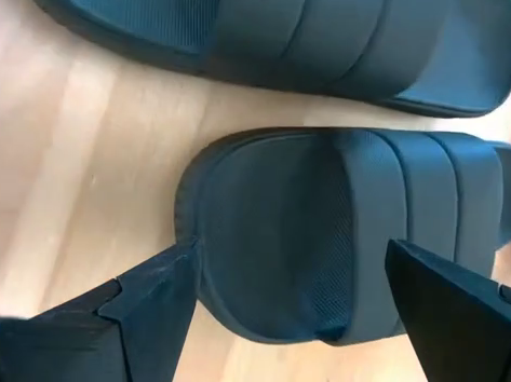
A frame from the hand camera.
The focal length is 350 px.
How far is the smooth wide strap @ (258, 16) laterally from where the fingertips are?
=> Should be 1.2 cm to the left.
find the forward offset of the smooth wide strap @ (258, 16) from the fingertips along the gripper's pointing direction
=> 0.7 cm along the approach axis.
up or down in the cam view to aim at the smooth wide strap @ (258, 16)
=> Up.
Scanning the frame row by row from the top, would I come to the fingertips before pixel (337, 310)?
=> Yes.
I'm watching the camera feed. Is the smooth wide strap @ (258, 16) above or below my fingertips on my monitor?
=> The smooth wide strap @ (258, 16) appears above the fingertips in the shot.
